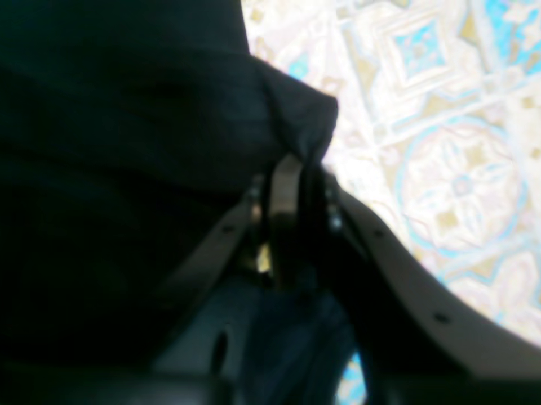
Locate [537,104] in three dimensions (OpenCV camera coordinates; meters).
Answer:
(0.173, -0.064, 0.183)

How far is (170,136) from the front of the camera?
16.3cm

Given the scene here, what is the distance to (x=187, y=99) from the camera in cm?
16.2

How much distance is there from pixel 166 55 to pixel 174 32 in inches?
0.50

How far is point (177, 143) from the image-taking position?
16.3 centimetres

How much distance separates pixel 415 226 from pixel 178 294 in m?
0.16

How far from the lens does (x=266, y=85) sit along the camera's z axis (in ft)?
0.53

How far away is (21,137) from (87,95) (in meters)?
0.04

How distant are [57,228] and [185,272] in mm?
127

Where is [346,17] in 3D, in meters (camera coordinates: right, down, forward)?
(0.046, -0.110, 0.180)

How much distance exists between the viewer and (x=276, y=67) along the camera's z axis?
180 mm

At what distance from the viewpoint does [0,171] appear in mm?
163

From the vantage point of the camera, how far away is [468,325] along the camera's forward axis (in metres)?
0.05

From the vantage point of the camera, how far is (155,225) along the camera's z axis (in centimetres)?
16.6

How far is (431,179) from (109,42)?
0.19 metres

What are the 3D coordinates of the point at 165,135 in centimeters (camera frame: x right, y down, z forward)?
(-5.3, -3.4, 16.3)

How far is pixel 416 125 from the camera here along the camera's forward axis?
18.3 centimetres

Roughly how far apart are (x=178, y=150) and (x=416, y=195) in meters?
0.14
